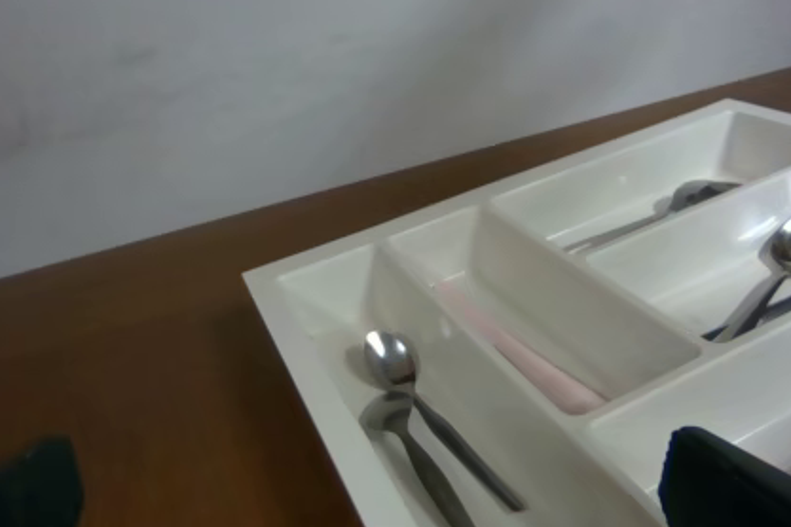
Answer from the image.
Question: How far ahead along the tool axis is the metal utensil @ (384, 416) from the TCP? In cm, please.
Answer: 18.6 cm more.

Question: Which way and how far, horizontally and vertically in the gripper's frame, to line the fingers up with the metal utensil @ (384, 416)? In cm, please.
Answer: Shift 0.5 cm to the right and 15.5 cm down.

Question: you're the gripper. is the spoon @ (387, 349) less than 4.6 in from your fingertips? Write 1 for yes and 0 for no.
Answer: 0

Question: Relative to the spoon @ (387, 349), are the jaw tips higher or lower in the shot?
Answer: In the shot, the jaw tips appear lower than the spoon @ (387, 349).

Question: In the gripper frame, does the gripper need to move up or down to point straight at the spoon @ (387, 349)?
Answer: In the gripper frame, the vertical direction toward the spoon @ (387, 349) is down.

